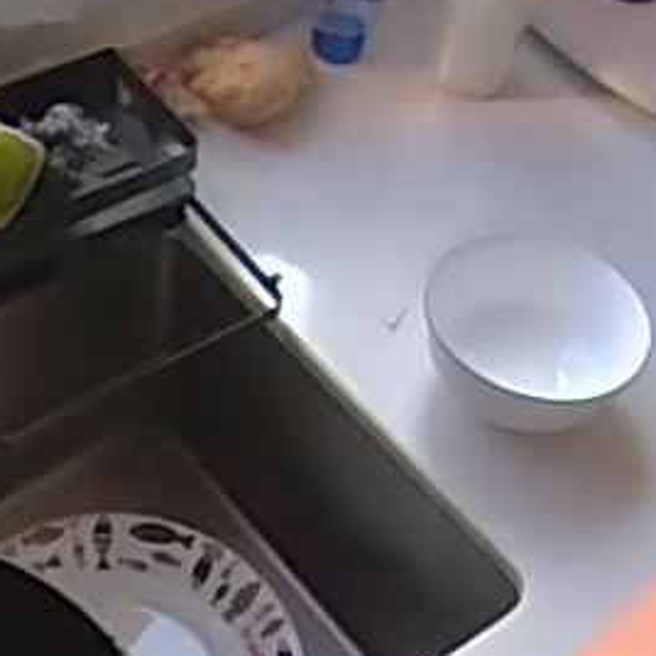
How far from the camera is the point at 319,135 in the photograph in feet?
3.17

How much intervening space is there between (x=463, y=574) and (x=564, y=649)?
0.575 ft

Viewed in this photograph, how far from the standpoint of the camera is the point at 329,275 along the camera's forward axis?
0.98 metres

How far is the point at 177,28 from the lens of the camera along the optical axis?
971mm

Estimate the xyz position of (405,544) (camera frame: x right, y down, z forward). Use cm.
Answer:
(5.0, 14.2, 89.6)

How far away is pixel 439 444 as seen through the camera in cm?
77.2

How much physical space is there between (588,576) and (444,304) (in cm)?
17.7

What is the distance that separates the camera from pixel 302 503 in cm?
89.4

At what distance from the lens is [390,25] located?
3.816ft

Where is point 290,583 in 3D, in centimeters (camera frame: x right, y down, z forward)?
(-2.6, 17.2, 90.8)

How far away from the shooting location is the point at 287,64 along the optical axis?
0.96 m

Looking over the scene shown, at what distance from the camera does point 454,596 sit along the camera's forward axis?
34.98 inches

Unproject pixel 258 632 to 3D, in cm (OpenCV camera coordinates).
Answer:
(-4.7, 20.4, 90.3)

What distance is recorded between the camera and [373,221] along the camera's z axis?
98.6 cm

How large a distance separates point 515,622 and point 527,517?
67 mm

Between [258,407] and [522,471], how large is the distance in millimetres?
180
